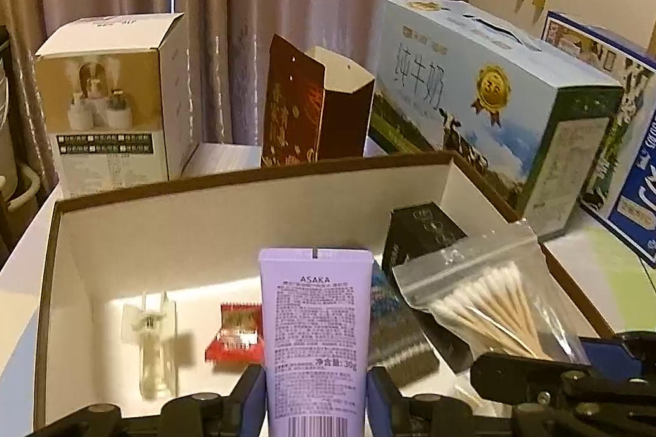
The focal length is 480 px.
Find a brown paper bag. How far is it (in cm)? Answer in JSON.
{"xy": [312, 106], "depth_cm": 41.6}
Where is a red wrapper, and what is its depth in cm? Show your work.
Location: (236, 335)
Edges: (234, 303), (234, 372)
Size in the image = 372 - 303 = 69 px
Real size ≈ 5.4 cm
Depth = focal length · real size / size in the image = 480 · 5.4 / 69 = 37.6 cm
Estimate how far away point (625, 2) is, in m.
0.490
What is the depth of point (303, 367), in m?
0.150
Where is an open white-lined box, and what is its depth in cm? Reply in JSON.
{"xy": [242, 179], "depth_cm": 34.7}
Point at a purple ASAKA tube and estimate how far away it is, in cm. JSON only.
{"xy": [315, 341], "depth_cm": 15.4}
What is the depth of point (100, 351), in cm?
34.6
